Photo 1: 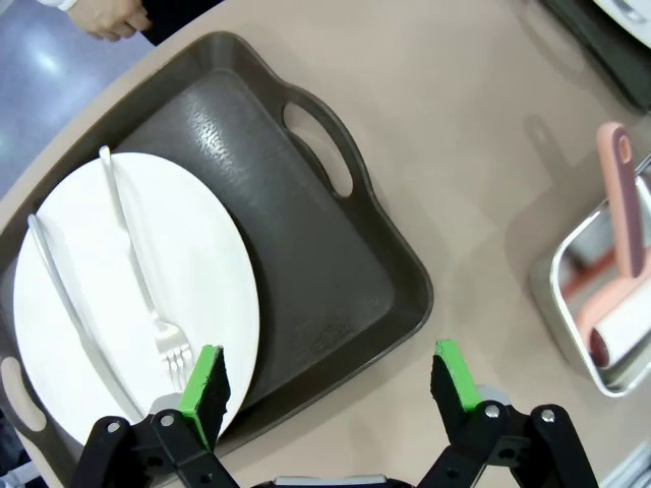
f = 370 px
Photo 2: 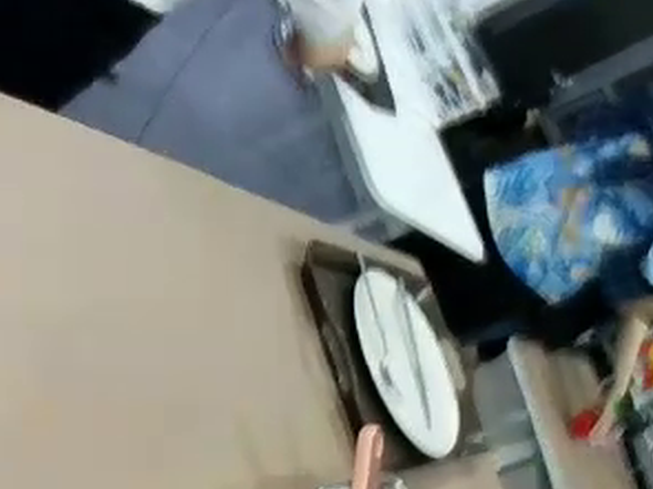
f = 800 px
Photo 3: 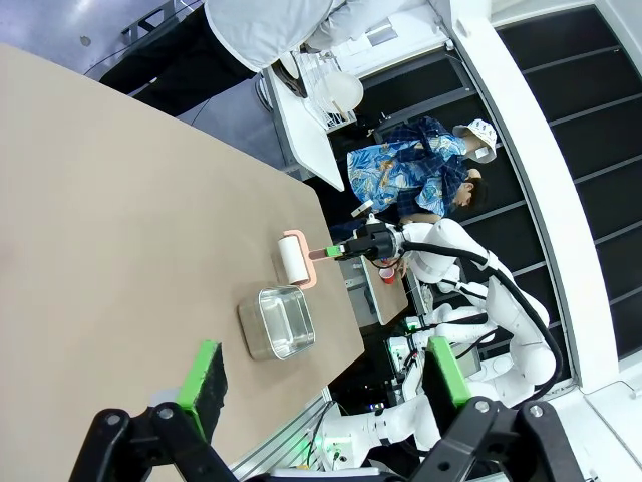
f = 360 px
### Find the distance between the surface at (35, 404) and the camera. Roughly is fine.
Its depth is about 244mm.

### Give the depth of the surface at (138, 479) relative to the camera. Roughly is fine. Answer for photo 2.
535mm from the camera.

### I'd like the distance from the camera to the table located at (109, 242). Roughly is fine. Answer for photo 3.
I'd estimate 407mm.

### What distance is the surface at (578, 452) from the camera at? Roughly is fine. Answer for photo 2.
The surface at (578, 452) sits about 2253mm away.

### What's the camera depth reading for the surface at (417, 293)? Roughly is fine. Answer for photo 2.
1191mm, roughly.

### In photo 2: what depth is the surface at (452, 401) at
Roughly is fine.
Looks like 1075mm.

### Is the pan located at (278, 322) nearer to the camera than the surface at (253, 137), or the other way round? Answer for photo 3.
The pan located at (278, 322).

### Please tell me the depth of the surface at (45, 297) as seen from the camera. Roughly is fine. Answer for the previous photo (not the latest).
Looks like 537mm.

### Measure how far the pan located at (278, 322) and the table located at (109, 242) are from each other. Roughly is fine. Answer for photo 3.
About 349mm.

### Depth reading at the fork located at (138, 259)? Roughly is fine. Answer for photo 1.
Maybe 265mm.

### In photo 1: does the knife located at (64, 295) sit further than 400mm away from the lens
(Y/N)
N

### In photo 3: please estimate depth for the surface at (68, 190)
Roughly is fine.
Close to 364mm.

